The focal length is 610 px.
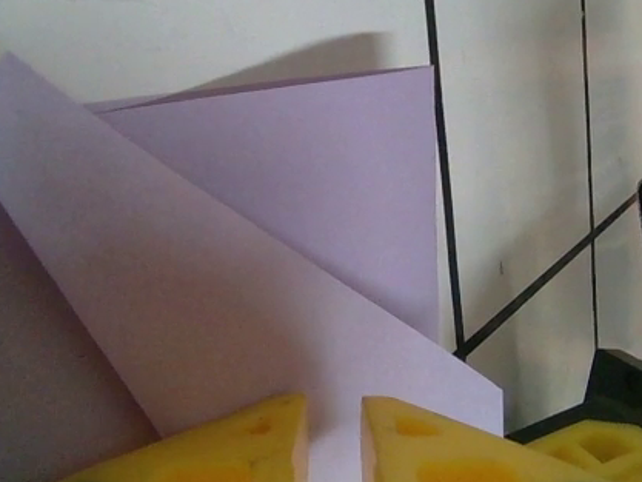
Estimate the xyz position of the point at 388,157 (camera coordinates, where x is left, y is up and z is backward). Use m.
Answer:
(-0.012, 0.015, -0.108)

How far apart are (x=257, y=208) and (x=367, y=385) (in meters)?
0.034

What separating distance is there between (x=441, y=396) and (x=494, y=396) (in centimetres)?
1.4

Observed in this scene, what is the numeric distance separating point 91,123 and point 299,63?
0.137 feet

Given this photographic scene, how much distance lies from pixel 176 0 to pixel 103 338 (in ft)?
0.149

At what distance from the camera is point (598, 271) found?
0.230 meters

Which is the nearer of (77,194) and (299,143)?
(77,194)

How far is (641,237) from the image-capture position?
27.4 cm

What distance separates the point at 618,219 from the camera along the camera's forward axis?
0.804 feet

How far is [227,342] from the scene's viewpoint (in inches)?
3.29

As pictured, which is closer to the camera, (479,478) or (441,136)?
(479,478)

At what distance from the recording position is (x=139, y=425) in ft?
0.264

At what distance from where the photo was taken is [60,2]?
0.227ft

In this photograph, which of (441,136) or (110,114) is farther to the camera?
(441,136)

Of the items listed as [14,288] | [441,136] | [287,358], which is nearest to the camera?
[14,288]

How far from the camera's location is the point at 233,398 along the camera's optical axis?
0.086m

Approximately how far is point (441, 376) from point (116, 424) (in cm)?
5.4

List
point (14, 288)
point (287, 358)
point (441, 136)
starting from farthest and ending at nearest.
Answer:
point (441, 136) > point (287, 358) > point (14, 288)

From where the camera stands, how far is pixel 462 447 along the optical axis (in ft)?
0.245

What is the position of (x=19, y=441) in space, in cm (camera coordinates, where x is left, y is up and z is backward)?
(3.4, -2.3, -7.0)

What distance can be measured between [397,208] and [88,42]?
0.060 meters

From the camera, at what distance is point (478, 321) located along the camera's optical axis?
6.15 inches

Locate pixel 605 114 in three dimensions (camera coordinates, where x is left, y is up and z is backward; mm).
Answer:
(-107, 47, -224)
